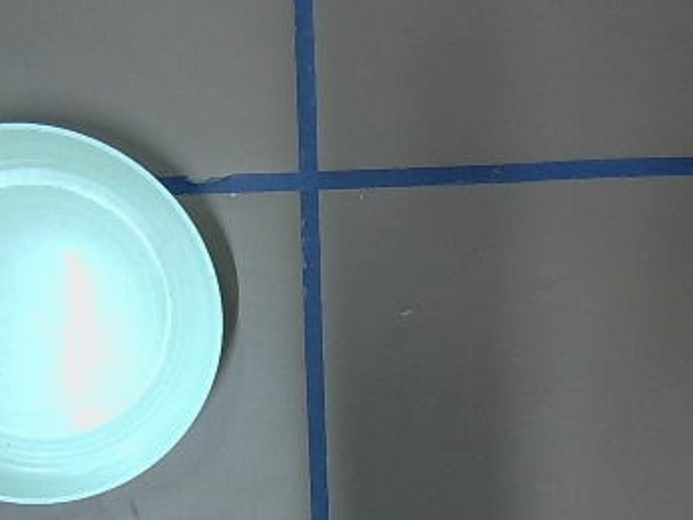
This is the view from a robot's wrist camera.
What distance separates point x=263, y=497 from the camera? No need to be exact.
515 millimeters
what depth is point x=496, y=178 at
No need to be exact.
501 millimeters
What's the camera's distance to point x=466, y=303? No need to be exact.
509 millimeters
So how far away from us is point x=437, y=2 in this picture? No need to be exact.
489 millimeters
